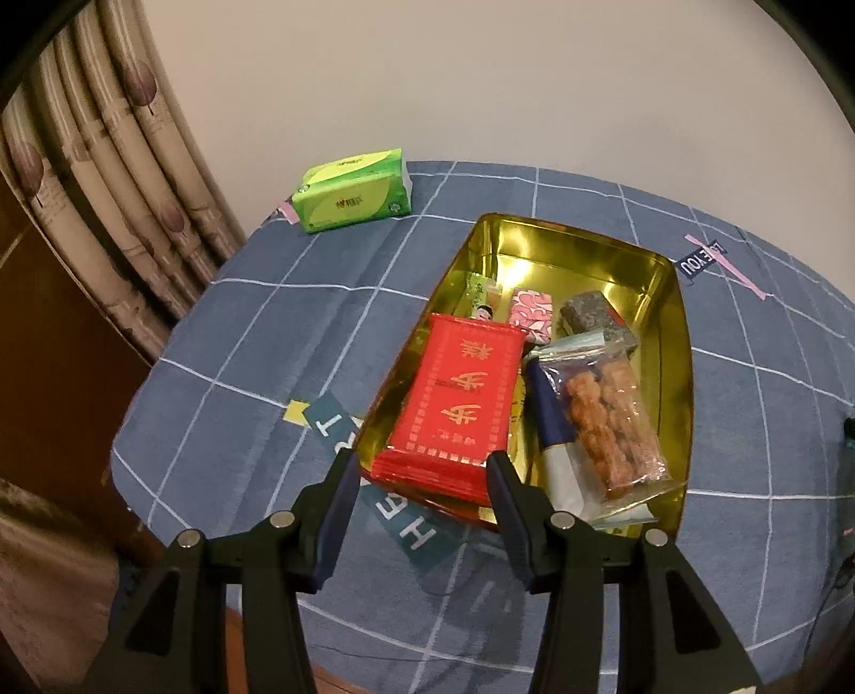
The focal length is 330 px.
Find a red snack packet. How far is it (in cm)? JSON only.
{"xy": [455, 415], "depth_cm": 15.5}
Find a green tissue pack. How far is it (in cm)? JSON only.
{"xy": [366, 186], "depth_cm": 32.1}
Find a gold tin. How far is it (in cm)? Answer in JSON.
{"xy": [562, 261], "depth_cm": 26.8}
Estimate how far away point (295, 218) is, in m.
0.403
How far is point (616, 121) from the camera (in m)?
0.292
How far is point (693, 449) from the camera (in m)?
0.171
